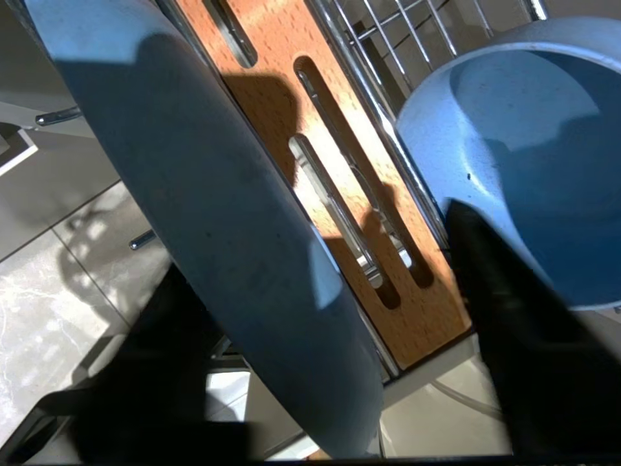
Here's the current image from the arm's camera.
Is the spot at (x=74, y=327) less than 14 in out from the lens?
nope
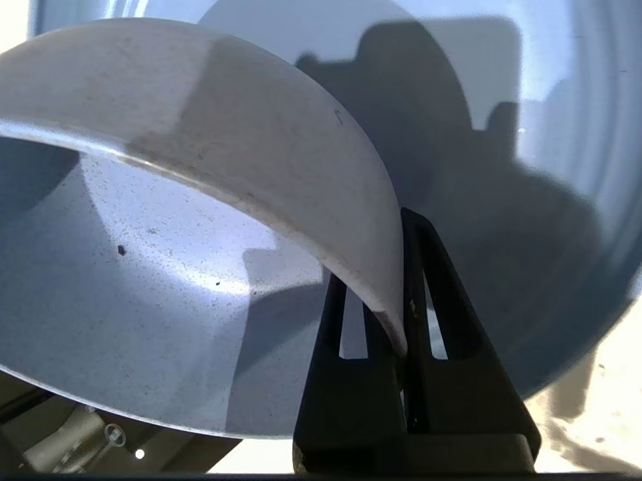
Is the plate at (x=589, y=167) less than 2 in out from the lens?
nope
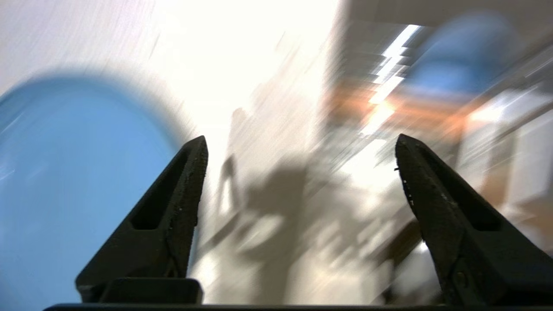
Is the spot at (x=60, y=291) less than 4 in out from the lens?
nope
